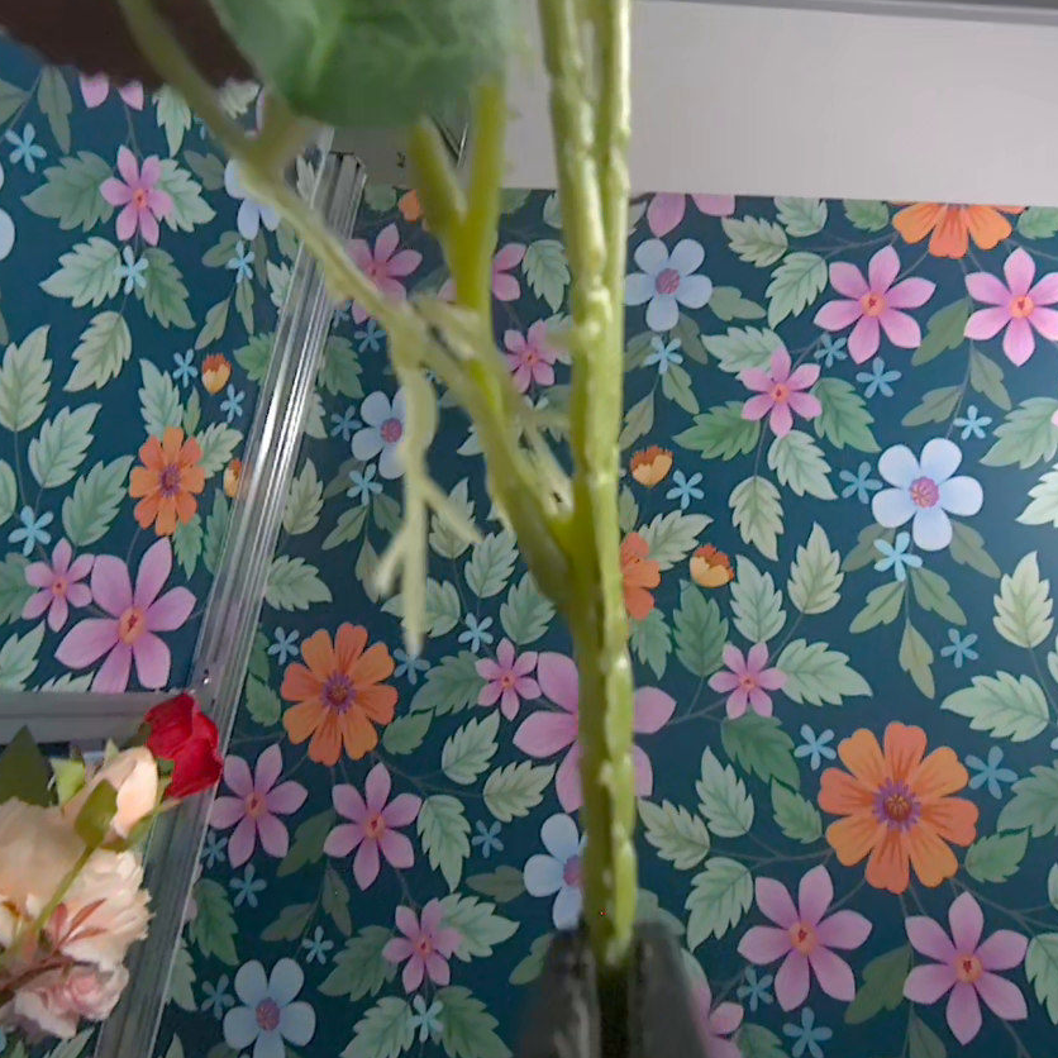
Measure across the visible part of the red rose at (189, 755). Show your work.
Actual size ≈ 5.7 cm
Opposite edges: (168, 700), (203, 791)
Size in pixels = √((203 − 168)² + (791 − 700)²) = 97 px
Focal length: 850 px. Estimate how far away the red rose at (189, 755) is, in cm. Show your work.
Distance = focal length × actual size / size in pixels = 850 × 5.7 / 97 = 49.9 cm
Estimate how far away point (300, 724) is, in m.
0.800
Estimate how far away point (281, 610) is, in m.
0.829
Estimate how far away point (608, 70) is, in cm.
8.7
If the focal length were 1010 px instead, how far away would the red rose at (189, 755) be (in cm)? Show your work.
Distance = focal length × actual size / size in pixels = 1010 × 5.7 / 97 = 59.4 cm
